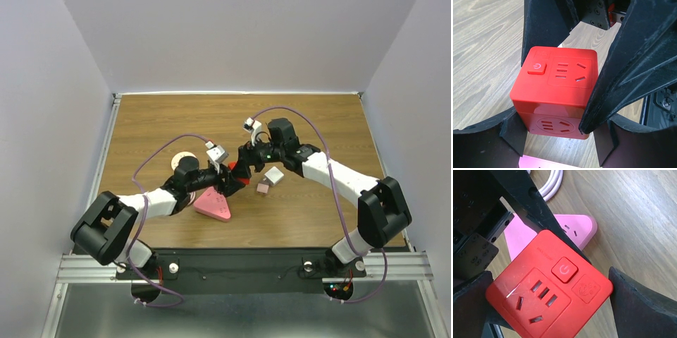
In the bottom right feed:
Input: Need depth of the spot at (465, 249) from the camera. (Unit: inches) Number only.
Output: 6.3
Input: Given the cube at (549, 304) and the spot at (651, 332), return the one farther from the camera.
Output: cube at (549, 304)
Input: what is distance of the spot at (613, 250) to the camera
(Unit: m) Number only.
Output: 0.280
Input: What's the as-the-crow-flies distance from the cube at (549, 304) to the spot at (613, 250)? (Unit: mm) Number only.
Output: 172
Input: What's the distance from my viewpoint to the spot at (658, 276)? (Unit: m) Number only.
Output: 0.254
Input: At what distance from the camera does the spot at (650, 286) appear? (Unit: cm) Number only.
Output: 25.7
